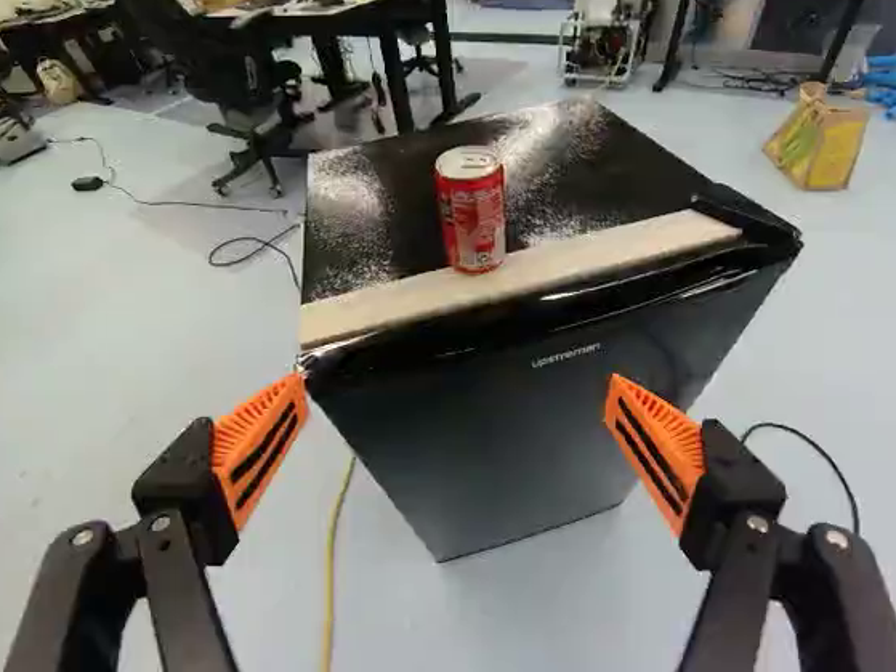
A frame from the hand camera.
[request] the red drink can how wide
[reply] 5.5 cm
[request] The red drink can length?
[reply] 11.0 cm
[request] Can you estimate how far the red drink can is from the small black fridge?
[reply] 28.0 cm
